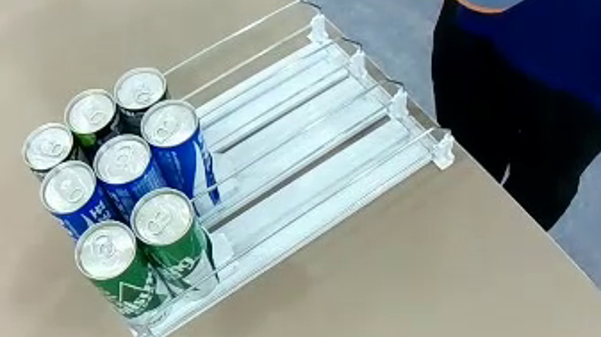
In the photo, the blue can at (172,125) appears, relative to the rack at (309,138), more to the left.
In this photo, the way the green can at (179,248) must go, left or right, to reach the rack at (309,138) is right.
The rack at (309,138) is the target; the vertical direction the green can at (179,248) needs to travel in the image is up.
Along the image's vertical axis, the blue can at (172,125) is displaced from the green can at (179,248) in this direction: up.
